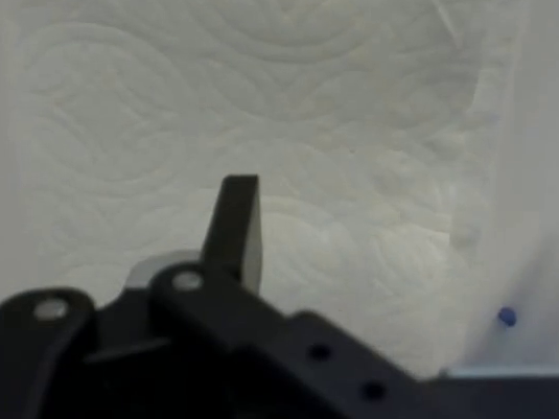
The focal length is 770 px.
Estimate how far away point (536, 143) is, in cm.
22.7
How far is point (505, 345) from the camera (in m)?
0.259
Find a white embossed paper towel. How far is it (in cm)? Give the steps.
Location: (268, 4)
Opposite edges: (11, 71), (494, 129)
Size in the image = sqrt((494 - 11)^2 + (129 - 71)^2) = 486 px
True size ≈ 14.6 cm
Depth = focal length * true size / size in the image = 770 * 14.6 / 486 = 23.1 cm
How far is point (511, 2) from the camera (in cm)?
21.1
